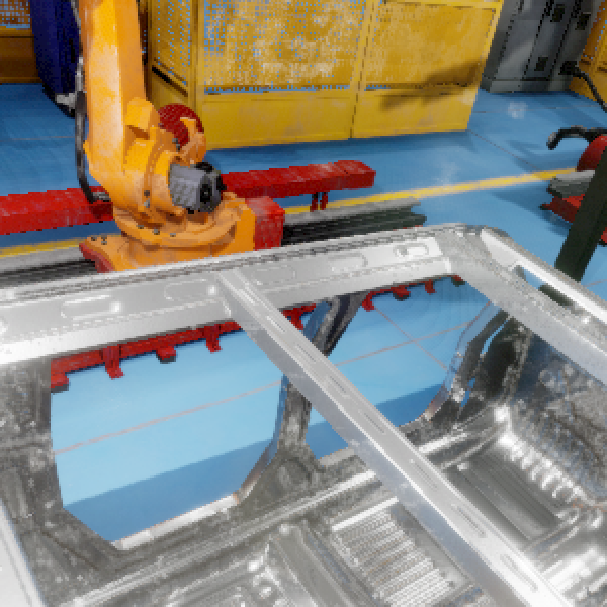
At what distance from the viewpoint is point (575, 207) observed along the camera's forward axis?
6.73m

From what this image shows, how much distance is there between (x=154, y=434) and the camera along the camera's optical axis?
3.55m

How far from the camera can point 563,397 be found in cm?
288

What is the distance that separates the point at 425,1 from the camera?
7.63 meters

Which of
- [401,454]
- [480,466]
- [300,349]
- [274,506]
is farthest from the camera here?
[480,466]

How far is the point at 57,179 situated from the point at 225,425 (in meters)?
3.31

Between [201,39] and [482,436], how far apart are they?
15.8 feet

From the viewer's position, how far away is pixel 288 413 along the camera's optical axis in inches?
91.1

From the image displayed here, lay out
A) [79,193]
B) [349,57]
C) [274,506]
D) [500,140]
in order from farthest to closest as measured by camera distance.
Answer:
[500,140], [349,57], [79,193], [274,506]

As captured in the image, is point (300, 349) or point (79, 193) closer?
point (300, 349)

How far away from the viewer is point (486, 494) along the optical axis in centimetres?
301

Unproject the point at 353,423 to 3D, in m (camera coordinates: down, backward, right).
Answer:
(0.22, -1.15, 0.09)

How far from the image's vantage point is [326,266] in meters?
1.63

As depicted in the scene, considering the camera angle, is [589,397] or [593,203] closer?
[589,397]

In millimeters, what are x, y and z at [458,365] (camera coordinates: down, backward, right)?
(295, -2882, 708)

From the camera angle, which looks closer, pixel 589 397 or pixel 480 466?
pixel 589 397

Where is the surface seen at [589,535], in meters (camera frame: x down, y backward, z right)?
(1.04, -2.70, 1.29)

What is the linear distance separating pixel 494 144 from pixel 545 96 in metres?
3.36

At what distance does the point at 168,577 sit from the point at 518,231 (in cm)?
528

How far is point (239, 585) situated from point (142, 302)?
60.8 inches

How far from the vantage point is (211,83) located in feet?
22.2

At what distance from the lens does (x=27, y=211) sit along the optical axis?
4153 mm

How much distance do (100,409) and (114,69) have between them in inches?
68.1
